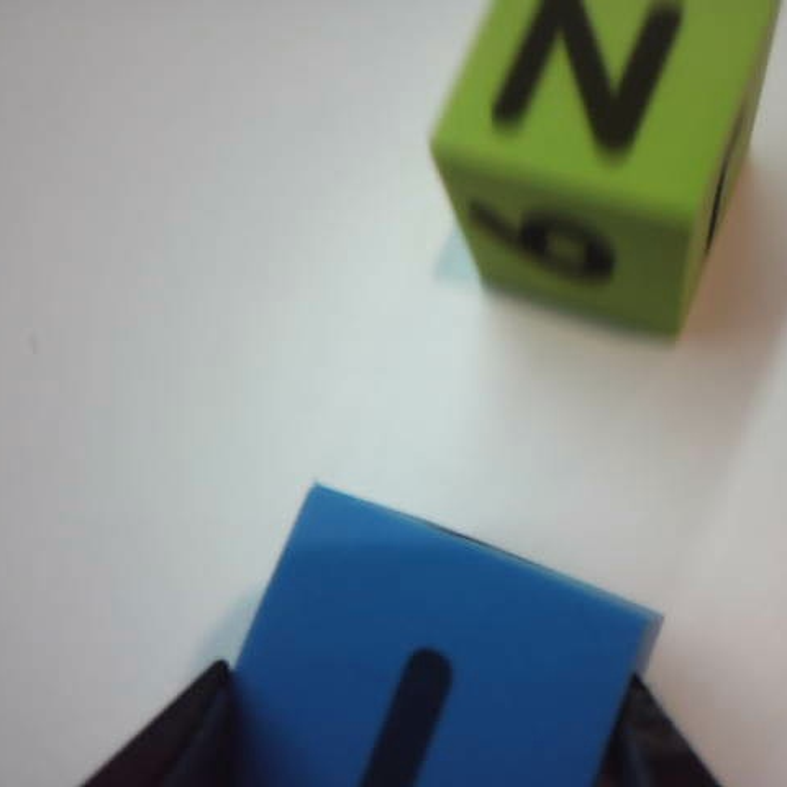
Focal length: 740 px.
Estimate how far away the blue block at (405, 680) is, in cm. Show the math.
Actual size ≈ 4.6 cm
Opposite edges: (254, 623), (602, 755)
Size in the image = √((602 - 254)² + (755 - 623)²) = 372 px
Depth = focal length × actual size / size in the image = 740 × 4.6 / 372 = 9.2 cm
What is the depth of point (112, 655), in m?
0.17
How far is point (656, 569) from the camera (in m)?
0.15
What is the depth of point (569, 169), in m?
0.13
